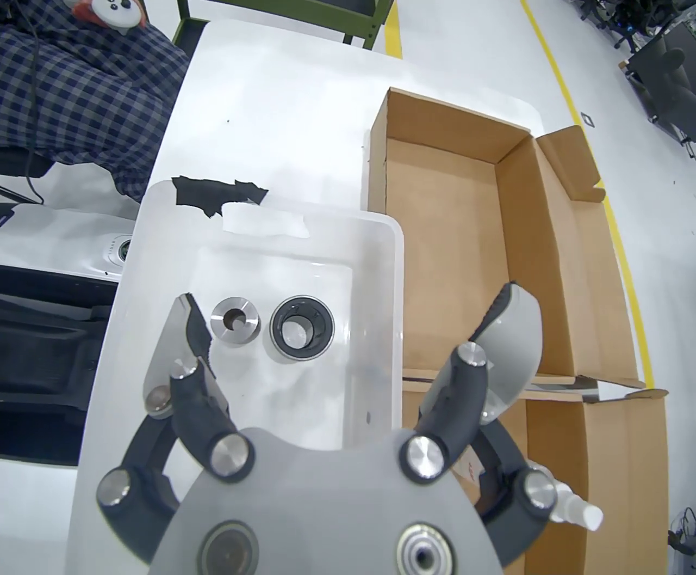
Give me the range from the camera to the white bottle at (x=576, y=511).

14.8cm from the camera.

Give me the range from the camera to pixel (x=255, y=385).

25.3cm from the camera.

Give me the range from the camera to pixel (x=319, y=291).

28.9cm from the camera.

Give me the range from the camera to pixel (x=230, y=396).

24.6cm from the camera.

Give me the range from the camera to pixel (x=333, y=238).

24.9cm from the camera.

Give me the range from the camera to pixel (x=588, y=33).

236.1cm from the camera.

